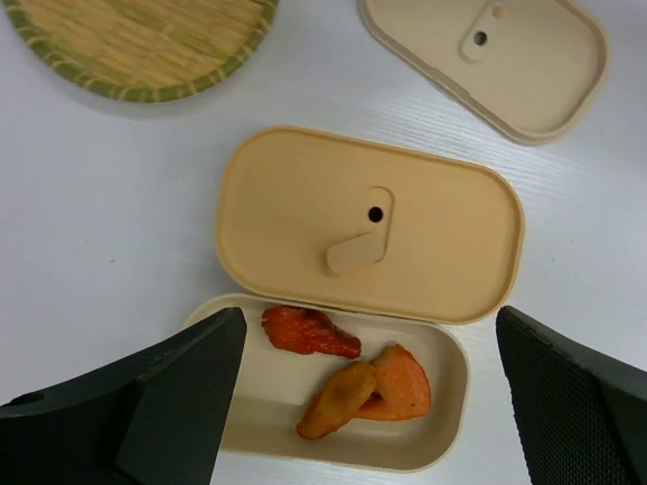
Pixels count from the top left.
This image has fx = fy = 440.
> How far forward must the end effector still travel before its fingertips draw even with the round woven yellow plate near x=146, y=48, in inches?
Approx. 8.4 inches
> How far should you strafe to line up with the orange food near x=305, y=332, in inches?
Left by 1.6 inches
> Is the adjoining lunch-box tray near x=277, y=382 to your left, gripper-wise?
Yes
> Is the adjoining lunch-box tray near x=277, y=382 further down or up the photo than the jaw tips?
Down
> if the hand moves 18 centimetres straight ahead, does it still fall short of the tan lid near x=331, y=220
No
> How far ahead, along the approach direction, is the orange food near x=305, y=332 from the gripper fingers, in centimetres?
Approx. 6.7 centimetres
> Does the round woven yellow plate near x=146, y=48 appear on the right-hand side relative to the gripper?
No
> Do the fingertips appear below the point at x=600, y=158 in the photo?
Yes
